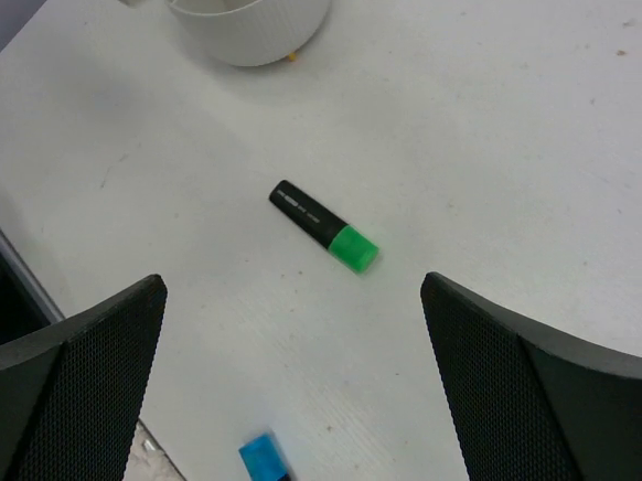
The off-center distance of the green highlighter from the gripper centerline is 3 cm right.
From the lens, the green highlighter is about 35 cm away.
